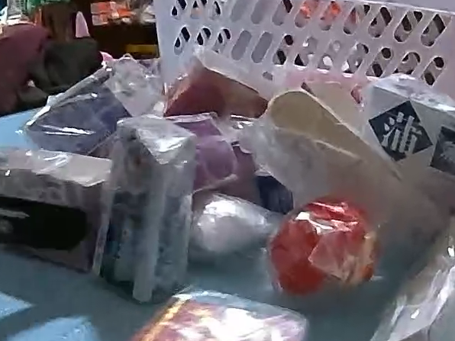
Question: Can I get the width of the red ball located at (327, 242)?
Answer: 3.9 cm

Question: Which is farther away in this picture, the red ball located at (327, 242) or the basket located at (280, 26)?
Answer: the basket

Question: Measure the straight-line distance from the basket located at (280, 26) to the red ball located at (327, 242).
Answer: 20.3 cm

